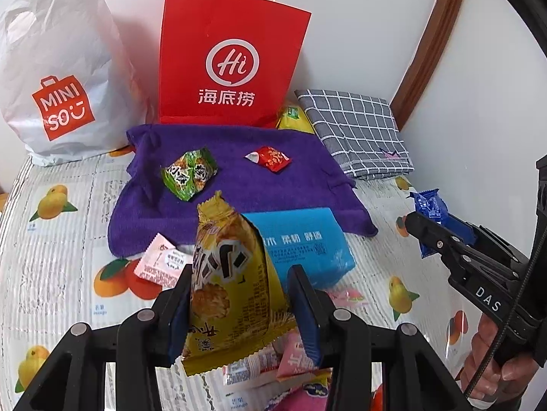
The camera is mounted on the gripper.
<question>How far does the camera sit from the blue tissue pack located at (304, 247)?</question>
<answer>24.0 cm</answer>
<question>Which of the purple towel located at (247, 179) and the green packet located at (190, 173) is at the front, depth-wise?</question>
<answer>the green packet</answer>
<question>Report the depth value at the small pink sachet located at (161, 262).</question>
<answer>24.1 cm</answer>
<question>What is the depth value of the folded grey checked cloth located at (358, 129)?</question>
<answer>50.1 cm</answer>
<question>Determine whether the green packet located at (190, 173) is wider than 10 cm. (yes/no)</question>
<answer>no</answer>
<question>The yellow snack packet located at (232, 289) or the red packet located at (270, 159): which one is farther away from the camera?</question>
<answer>the red packet</answer>
